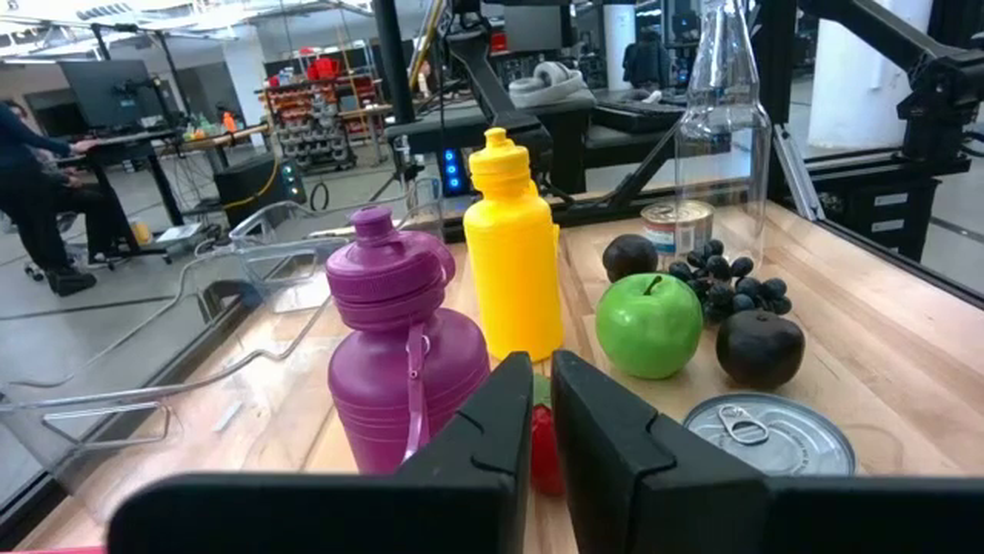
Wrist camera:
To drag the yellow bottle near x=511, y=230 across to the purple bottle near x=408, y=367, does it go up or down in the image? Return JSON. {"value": "down"}
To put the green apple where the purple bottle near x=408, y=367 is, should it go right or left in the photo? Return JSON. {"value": "left"}
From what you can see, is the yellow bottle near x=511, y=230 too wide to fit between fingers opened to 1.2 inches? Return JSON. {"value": true}
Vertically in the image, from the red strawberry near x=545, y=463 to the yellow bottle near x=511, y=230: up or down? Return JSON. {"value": "up"}
